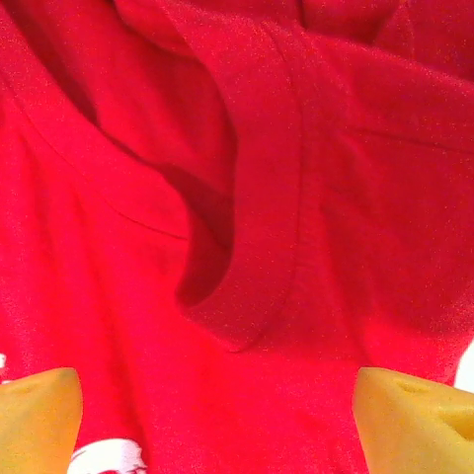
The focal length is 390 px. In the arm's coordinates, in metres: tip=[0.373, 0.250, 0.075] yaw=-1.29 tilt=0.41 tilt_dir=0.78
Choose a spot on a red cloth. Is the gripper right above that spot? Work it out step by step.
Red cloth: at (213, 206)
Going straight down, the gripper lands at: (243, 329)
Gap right in the image ≈ -0.011 m
Gap up in the image ≈ 0.043 m
Image right, in the arm's axes = (cos(yaw), sin(yaw)) = (cos(-1.29), sin(-1.29)) = (0.277, -0.961)
Image up, in the arm's axes = (-sin(yaw), cos(yaw)) = (0.961, 0.277)
Move = gap right × image right + gap up × image up = -0.011 × (0.277, -0.961) + 0.043 × (0.961, 0.277) = (0.038, 0.022) m
Goal = tip + move = (0.373, 0.250) + (0.038, 0.022) = (0.411, 0.272) m
Length of the move = √(0.038² + 0.022²) = 0.044 m
Lined up (within 0.02 m)? 0.044 ≥ 0.02, so no
